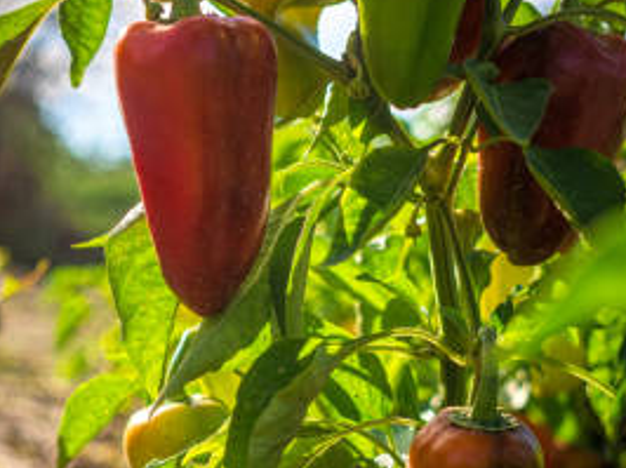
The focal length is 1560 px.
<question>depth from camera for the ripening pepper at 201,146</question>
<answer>23.7 in</answer>
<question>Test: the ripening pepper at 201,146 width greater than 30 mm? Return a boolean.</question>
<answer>true</answer>
